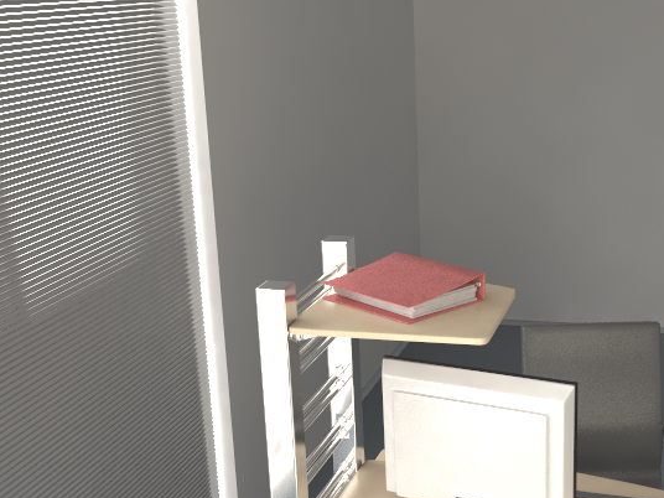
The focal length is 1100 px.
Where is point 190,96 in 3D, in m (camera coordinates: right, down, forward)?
(-0.52, -0.56, 4.12)

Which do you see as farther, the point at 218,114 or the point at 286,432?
the point at 218,114

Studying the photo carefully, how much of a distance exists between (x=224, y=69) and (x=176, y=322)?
99cm

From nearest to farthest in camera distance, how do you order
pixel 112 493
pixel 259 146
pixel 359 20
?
pixel 112 493, pixel 259 146, pixel 359 20

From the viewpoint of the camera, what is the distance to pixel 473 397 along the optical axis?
267 cm

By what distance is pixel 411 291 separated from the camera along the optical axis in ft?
8.65

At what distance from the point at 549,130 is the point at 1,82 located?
14.4ft

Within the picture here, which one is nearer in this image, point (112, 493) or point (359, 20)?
point (112, 493)

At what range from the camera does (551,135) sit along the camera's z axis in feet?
22.3

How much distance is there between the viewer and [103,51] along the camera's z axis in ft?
11.7

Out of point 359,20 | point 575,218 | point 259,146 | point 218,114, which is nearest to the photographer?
point 218,114

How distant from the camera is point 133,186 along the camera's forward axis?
148 inches

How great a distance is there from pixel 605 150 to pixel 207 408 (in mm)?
3447

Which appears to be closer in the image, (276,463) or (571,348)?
(276,463)

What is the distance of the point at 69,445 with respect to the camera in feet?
11.2

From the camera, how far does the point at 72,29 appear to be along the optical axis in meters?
3.38

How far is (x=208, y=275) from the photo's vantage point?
428 cm

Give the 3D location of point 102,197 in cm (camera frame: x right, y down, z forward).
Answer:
(-73, -16, 357)

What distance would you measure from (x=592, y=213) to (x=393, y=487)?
14.2 feet

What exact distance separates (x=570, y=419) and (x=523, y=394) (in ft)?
0.41

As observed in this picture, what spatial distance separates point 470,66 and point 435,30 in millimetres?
311

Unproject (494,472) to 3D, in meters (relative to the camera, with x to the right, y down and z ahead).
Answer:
(0.40, 0.55, 2.68)

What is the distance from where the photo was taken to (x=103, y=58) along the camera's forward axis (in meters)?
3.57
